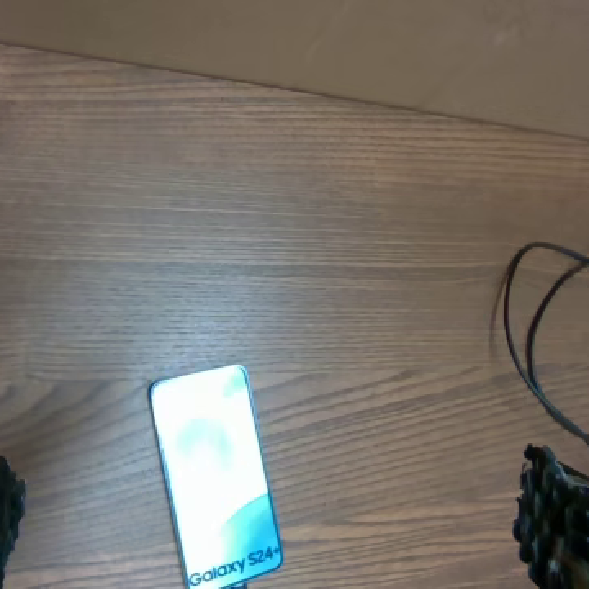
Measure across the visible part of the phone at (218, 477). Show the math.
Actual span ≈ 7.3 cm
Opposite edges: (167, 488), (263, 469)
Span in the image = √((263 - 167)² + (488 - 469)²) = 98 px
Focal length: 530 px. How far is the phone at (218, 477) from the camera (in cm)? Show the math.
Distance from the camera = focal length · actual span / span in the image = 530 · 7.3 / 98 = 39.5 cm
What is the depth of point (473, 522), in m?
0.484
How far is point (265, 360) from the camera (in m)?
0.436
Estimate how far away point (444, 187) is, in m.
0.533
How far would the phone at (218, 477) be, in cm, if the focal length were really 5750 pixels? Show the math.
Distance from the camera = focal length · actual span / span in the image = 5750 · 7.3 / 98 = 428.3 cm
